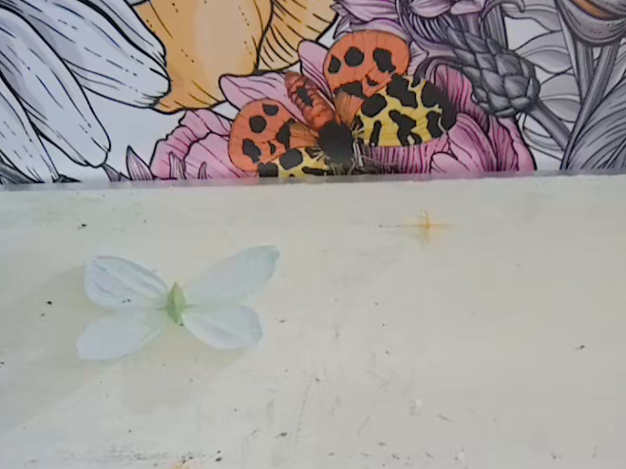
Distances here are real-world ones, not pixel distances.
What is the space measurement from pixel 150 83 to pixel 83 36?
0.141 feet

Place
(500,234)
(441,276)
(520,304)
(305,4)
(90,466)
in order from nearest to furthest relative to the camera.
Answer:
1. (90,466)
2. (520,304)
3. (441,276)
4. (500,234)
5. (305,4)

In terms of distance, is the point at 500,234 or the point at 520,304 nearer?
the point at 520,304

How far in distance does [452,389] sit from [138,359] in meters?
0.142

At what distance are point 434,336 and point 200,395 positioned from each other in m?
0.107

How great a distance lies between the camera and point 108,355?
0.299 m

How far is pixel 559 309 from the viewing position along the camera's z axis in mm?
294

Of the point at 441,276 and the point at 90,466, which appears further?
the point at 441,276

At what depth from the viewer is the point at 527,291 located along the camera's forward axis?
306 mm

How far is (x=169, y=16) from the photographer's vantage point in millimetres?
424

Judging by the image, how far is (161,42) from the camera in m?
0.431

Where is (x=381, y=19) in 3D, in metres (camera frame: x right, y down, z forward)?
(0.044, -0.114, 0.408)

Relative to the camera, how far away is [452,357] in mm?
276

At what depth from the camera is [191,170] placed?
470 mm

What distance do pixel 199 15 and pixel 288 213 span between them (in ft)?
0.414

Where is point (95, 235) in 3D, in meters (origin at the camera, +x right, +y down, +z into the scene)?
(-0.119, 0.006, 0.381)

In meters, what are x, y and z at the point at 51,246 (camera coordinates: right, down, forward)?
(-0.141, 0.011, 0.376)

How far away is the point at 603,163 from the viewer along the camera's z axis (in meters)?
0.435

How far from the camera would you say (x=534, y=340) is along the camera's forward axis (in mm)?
279

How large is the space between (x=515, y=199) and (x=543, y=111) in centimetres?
8.4

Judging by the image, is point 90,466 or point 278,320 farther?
point 278,320

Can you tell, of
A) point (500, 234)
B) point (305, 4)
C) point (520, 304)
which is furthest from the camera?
point (305, 4)
